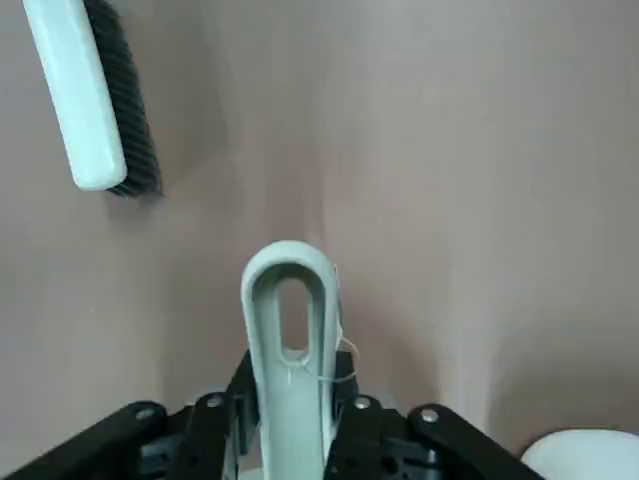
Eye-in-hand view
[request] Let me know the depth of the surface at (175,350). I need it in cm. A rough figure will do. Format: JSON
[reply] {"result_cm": 33}
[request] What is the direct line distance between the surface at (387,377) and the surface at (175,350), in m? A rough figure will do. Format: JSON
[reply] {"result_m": 0.18}
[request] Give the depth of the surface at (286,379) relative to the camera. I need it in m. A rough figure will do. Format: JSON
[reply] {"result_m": 0.15}
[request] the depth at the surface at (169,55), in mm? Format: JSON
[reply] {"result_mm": 296}
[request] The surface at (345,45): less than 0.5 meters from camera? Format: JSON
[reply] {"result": true}
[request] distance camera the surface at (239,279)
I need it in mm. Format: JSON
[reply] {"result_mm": 319}
